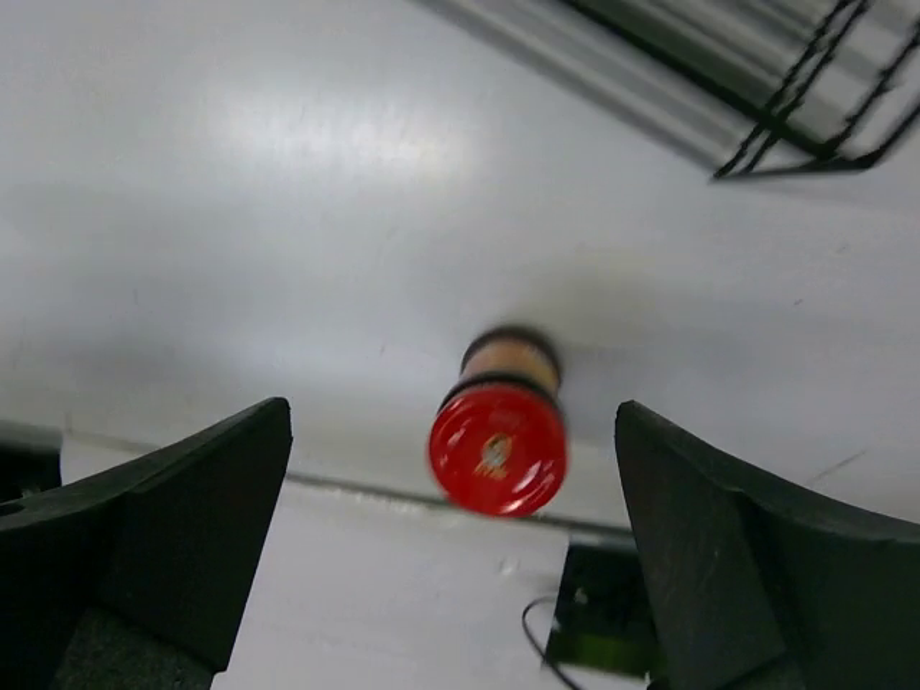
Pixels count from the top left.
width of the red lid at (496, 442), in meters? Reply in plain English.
The width of the red lid at (496, 442) is 0.063 m.
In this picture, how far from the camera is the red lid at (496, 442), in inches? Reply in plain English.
The red lid at (496, 442) is at a depth of 10.1 in.
